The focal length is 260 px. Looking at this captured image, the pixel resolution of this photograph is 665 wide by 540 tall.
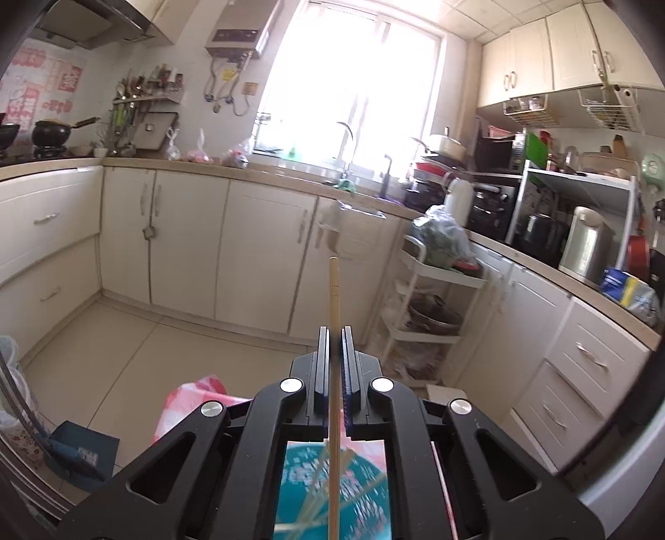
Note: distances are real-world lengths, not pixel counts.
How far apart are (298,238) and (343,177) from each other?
544 millimetres

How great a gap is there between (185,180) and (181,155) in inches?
9.79

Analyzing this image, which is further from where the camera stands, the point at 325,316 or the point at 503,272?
the point at 325,316

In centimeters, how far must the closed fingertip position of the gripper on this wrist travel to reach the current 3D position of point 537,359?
87.5

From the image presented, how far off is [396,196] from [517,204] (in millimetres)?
793

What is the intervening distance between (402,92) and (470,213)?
3.141ft

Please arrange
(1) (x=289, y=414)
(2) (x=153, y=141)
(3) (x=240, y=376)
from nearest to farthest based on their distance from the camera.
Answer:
(1) (x=289, y=414) < (3) (x=240, y=376) < (2) (x=153, y=141)

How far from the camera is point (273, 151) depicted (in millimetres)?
1439

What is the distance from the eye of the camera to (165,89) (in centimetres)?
103.3

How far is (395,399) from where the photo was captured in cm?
7.1

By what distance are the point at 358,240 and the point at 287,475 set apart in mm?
827

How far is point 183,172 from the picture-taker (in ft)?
2.92

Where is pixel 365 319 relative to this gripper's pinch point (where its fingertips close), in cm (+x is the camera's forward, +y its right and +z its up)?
(108.4, 17.0, -20.4)

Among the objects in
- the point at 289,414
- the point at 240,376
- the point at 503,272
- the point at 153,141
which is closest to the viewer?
the point at 289,414

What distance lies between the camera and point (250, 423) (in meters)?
0.06

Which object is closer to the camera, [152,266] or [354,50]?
[152,266]

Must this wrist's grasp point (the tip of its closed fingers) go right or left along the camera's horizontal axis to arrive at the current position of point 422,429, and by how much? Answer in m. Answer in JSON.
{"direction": "right", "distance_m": 0.026}

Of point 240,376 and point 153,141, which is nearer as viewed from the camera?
point 240,376

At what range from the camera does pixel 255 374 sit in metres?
1.00

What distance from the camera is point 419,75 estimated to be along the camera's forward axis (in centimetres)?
135.6

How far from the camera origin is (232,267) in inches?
41.77

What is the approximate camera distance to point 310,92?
134.3 centimetres

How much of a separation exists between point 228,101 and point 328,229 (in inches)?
42.89

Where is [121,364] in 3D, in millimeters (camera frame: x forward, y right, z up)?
(743, -868, -392)

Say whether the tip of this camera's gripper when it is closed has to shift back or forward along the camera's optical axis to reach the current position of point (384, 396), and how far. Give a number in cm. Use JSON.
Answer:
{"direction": "back", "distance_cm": 5.7}

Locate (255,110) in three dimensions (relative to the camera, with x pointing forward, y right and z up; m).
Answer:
(1.287, -0.458, 0.969)

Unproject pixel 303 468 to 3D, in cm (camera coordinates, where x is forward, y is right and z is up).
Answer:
(20.6, -2.8, -20.6)
